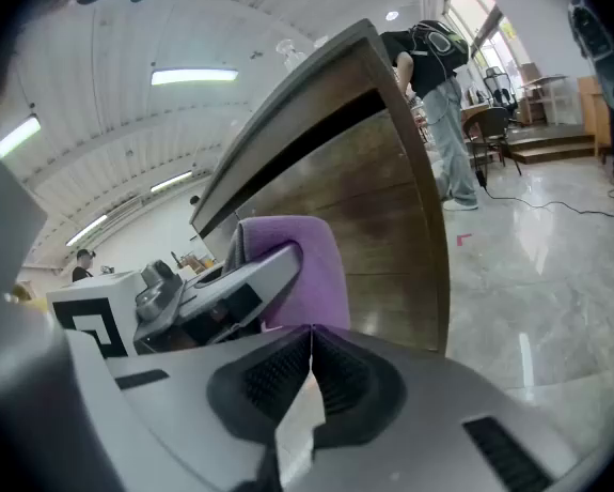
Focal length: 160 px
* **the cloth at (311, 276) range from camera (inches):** 6
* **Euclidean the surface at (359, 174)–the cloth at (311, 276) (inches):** 5
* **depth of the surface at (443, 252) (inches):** 7
